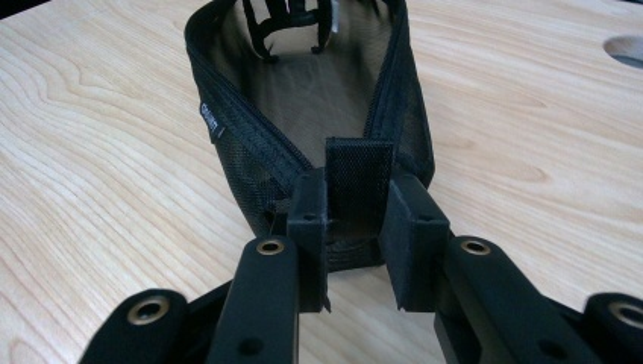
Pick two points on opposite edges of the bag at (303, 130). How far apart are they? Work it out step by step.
Physical size ~ 8.4 cm
Edge pixels: (217, 147), (423, 108)
Apparent size = sqrt((423 - 217)**2 + (147 - 108)**2) = 210 px
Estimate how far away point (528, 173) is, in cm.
18.5
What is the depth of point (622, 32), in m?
0.268
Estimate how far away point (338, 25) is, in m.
0.252
